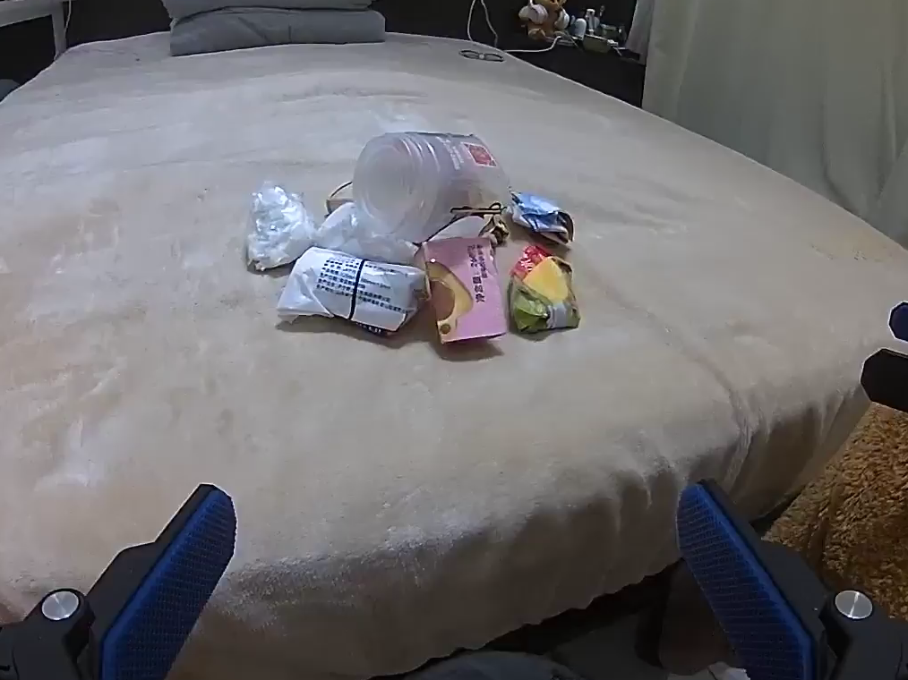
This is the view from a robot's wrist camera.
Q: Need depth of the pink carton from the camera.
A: 31.9 centimetres.
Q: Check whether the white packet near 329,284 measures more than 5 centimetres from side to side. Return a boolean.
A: false
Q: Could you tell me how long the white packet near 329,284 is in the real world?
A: It's about 8.0 centimetres long.
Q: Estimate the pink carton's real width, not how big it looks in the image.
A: 4.1 centimetres wide.
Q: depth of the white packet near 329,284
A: Roughly 30.9 centimetres.
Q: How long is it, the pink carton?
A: Looks like 6.0 centimetres.
